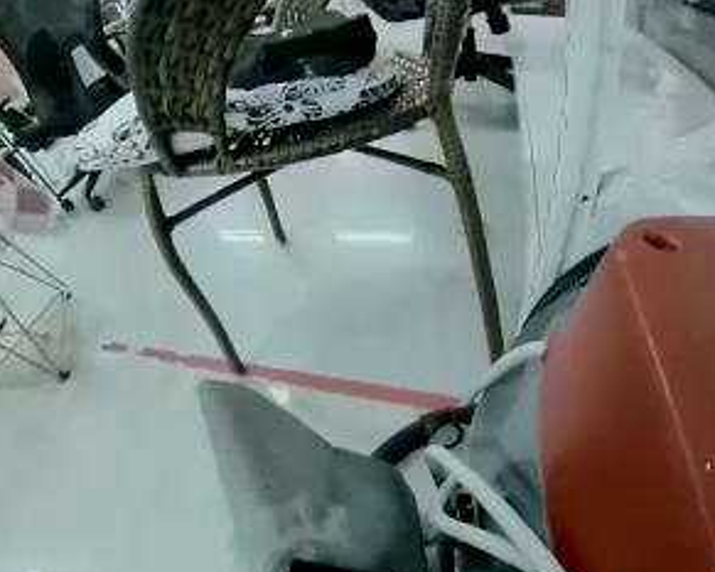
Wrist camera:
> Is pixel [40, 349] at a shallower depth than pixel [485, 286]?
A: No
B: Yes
A
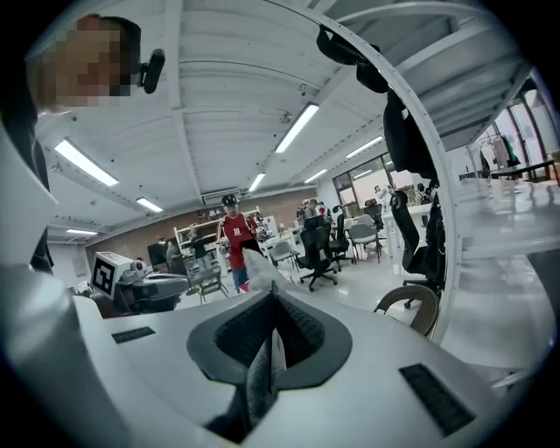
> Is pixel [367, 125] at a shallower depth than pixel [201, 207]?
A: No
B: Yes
B
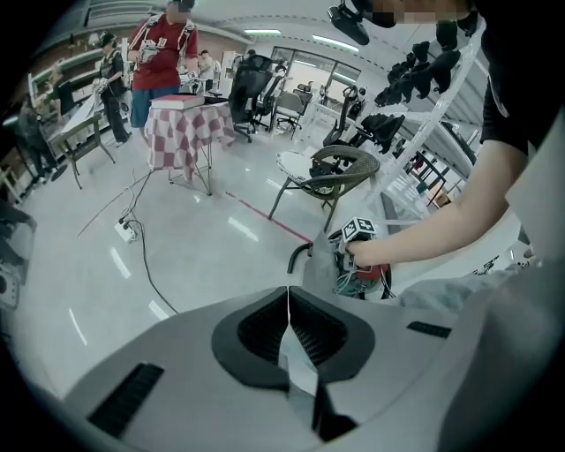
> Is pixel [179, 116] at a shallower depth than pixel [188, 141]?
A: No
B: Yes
B
